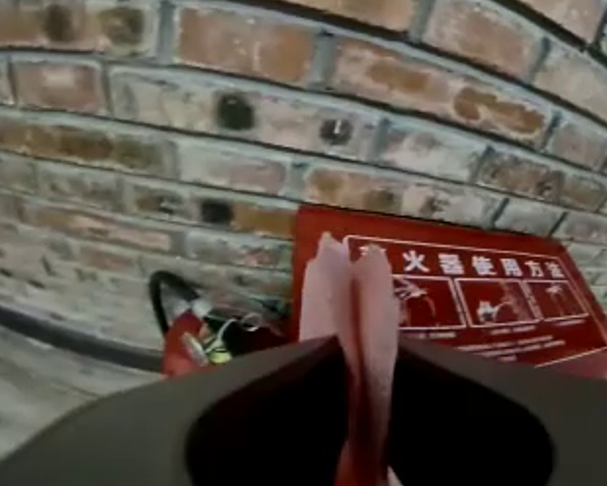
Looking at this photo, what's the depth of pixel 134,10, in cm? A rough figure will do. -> 17 centimeters.
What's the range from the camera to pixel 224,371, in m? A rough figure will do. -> I'd say 0.08 meters.
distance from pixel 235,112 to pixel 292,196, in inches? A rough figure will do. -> Approximately 4 inches.
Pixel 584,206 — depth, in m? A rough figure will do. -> Somewhere near 0.30 meters.
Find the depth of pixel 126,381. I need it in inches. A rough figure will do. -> Estimated at 25 inches.
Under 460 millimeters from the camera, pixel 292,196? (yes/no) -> Yes
